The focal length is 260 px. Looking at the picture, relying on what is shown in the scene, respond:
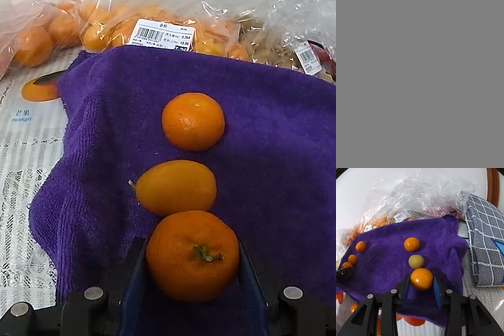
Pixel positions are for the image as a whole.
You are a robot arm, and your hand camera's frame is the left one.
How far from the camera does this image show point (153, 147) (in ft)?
0.544

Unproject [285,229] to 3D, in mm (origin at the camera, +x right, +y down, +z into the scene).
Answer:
(74, 39, 146)

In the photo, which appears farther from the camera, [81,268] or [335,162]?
[335,162]

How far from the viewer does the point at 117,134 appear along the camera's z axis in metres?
0.153

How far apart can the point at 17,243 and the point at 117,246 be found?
0.062 m

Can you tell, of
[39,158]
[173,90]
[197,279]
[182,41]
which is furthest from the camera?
[182,41]

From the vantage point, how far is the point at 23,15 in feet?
0.575

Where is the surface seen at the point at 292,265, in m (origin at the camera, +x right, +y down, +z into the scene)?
(0.074, 0.059, 0.132)

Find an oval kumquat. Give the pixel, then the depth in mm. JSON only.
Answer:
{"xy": [176, 188], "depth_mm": 124}

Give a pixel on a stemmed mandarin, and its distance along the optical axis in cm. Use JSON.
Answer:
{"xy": [192, 255], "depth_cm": 9.7}

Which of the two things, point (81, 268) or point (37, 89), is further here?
point (37, 89)

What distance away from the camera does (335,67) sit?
0.226 metres

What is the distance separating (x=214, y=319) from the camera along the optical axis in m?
0.112

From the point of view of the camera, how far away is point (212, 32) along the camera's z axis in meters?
0.218

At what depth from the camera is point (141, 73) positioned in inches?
6.93

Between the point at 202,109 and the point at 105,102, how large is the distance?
0.060m

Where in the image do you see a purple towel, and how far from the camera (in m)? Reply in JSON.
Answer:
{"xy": [300, 150], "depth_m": 0.187}

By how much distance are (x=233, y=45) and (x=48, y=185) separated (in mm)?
209

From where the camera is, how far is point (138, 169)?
0.156 meters

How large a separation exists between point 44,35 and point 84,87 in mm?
103
